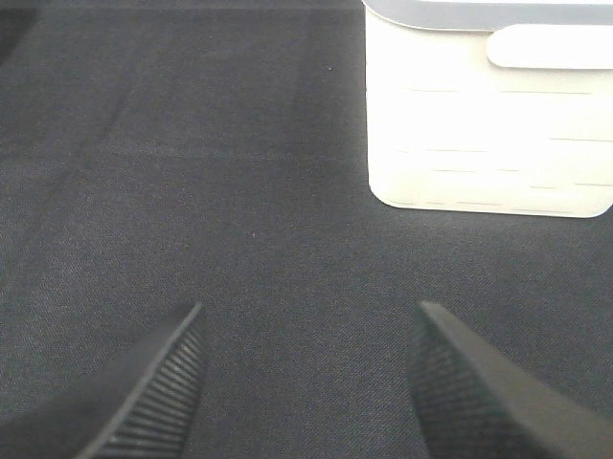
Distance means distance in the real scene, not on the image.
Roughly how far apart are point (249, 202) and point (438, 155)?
0.568 ft

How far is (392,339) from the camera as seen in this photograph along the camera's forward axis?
0.357m

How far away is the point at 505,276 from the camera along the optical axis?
0.393 metres

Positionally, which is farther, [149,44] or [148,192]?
[149,44]

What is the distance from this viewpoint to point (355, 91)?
0.543 metres

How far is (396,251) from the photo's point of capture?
40.8cm

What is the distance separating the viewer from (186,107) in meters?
0.522

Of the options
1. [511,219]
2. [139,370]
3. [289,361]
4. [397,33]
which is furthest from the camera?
[511,219]

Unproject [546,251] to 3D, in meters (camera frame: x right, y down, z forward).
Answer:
(0.203, 0.032, 0.409)

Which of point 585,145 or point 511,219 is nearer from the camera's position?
point 585,145

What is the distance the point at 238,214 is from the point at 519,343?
25.0cm

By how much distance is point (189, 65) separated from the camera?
57.1 centimetres

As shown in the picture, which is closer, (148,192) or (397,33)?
(397,33)

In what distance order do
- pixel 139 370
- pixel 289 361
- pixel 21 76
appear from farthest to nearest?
pixel 21 76, pixel 289 361, pixel 139 370

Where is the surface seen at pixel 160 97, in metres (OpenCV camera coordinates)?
(-0.162, -0.129, 0.533)

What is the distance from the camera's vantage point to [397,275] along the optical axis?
39.2 cm

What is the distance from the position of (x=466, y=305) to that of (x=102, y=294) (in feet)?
0.935

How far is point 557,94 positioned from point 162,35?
1.574 ft

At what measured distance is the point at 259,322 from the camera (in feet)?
1.196

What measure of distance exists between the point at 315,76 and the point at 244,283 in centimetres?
28.5

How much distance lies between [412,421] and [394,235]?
15.3cm

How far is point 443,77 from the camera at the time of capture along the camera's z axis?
0.305m

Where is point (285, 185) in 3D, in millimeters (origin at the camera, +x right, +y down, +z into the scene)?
(-20, -26, 453)
